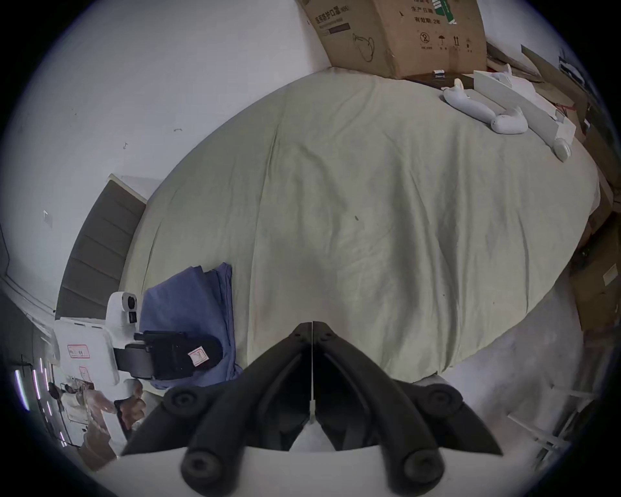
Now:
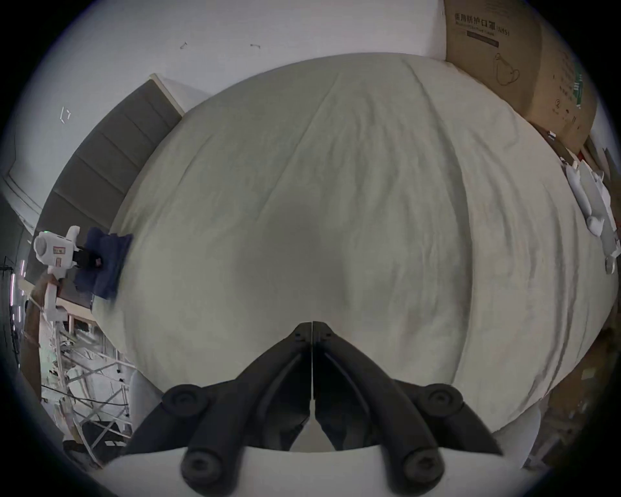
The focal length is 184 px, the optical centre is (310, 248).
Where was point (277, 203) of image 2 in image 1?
[186, 261]
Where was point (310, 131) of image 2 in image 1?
[202, 207]
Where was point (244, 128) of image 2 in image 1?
[176, 214]
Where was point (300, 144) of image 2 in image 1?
[197, 220]
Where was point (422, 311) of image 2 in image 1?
[234, 296]
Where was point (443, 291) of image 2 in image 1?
[245, 281]
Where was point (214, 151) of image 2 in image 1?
[163, 236]
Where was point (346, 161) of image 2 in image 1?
[212, 223]
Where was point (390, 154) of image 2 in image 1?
[232, 206]
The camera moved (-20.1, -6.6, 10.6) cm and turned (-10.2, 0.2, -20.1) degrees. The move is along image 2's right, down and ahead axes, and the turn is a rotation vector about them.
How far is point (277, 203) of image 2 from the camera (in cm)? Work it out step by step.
Match in image 1: (186, 261)
Lens distortion: too large to triangulate
Depth by eye ≈ 20.7 cm
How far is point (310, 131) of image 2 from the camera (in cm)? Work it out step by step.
Match in image 1: (202, 207)
Lens distortion: too large to triangulate
Depth by eye ≈ 25.0 cm
